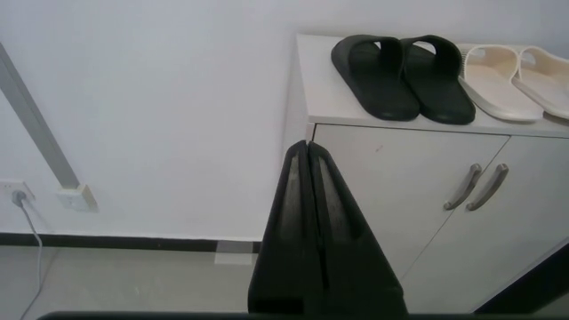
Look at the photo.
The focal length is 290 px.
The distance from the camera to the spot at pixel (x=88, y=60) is 22.8 inches.
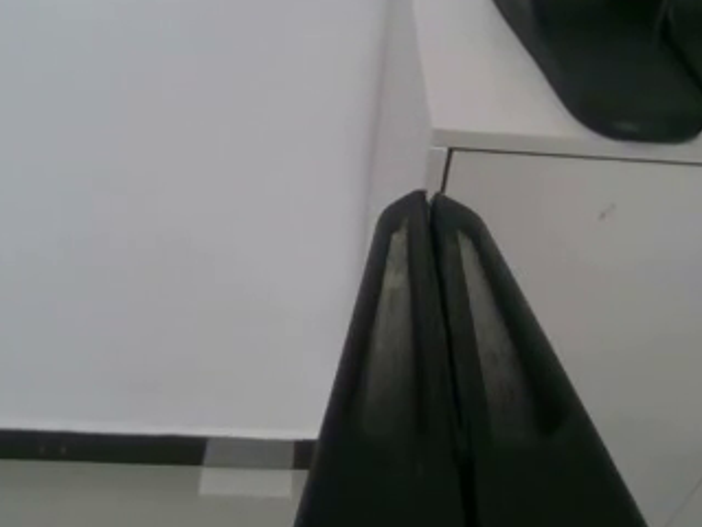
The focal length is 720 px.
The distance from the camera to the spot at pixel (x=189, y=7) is 23.3 inches.
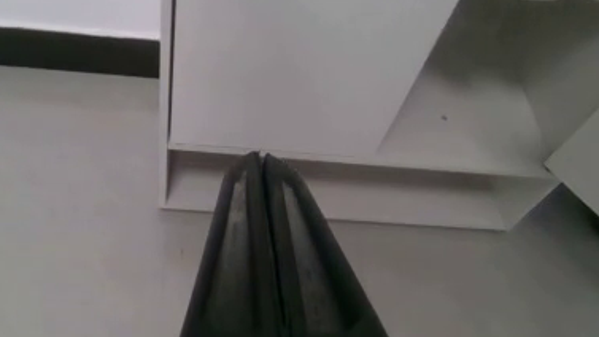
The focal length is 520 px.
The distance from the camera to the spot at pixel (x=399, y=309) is 27.7 inches.
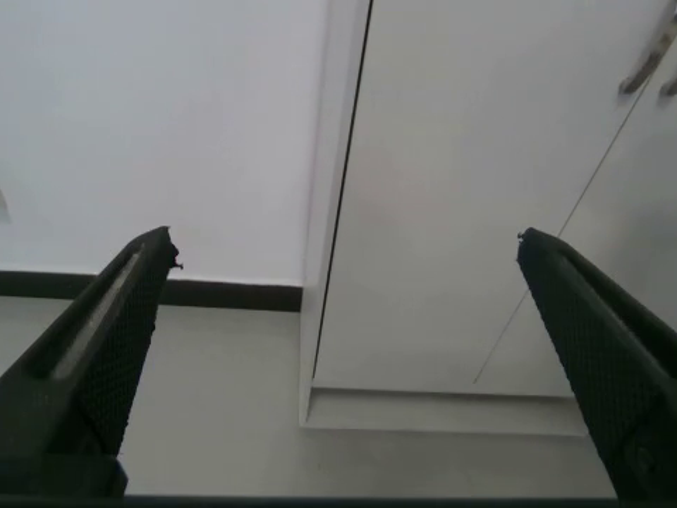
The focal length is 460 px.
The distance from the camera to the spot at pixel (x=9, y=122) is 26.6 inches.
